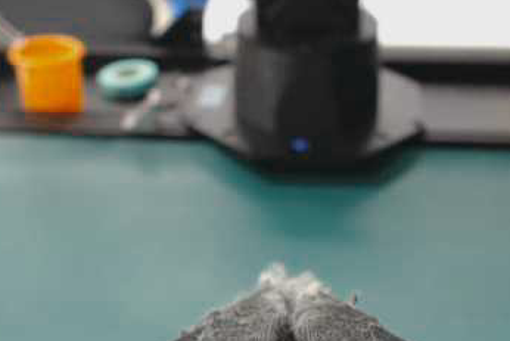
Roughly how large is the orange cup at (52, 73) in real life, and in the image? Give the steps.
Actual size ≈ 5.7 cm
Edge pixels: (16, 73), (83, 73)
Size in the image = 83 - 16 = 67 px
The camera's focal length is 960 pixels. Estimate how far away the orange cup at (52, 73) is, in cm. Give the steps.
Distance = focal length · actual size / size in the image = 960 · 5.7 / 67 = 81.7 cm
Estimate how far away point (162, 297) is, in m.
0.645
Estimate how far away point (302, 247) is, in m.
0.703
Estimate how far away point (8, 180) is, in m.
0.775
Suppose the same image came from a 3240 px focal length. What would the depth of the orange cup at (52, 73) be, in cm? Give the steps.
Distance = focal length · actual size / size in the image = 3240 · 5.7 / 67 = 275.6 cm
